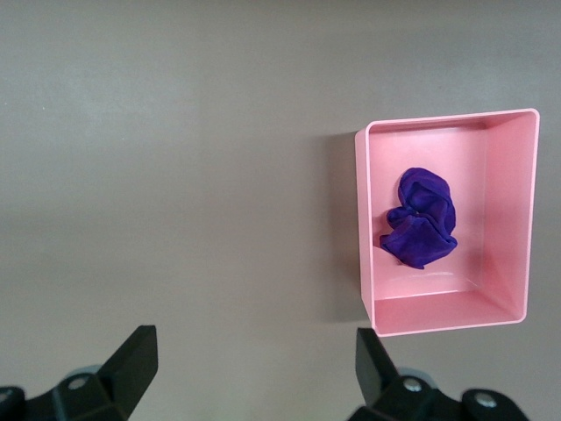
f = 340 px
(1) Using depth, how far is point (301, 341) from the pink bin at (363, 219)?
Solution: 10.2 inches.
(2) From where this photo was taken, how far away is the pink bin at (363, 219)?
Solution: 20.8 inches.
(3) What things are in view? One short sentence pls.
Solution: A pink bin, a purple cloth, a grey surface and two black gripper fingers.
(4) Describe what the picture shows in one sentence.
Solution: A crumpled purple cloth sits in an open pink bin on a plain grey surface, with black gripper fingers at the bottom edge.
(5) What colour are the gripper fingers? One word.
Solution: Black
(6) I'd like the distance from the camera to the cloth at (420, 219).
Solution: 20.5 inches.
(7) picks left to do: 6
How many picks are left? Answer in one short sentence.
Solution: There are 6 picks left.
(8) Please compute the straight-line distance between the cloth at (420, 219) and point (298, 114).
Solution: 9.9 inches.
